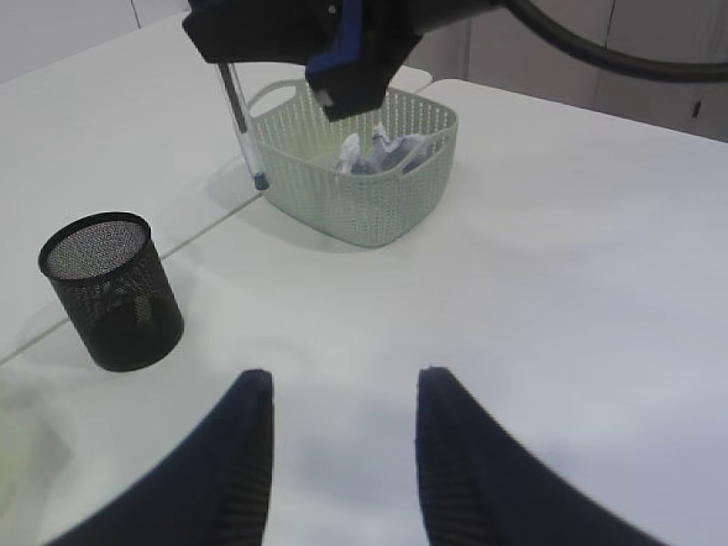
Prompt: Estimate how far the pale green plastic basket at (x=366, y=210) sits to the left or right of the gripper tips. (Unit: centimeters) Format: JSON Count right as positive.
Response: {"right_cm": 2.5}

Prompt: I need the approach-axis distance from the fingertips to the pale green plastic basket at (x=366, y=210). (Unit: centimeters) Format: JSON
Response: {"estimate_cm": 42.3}

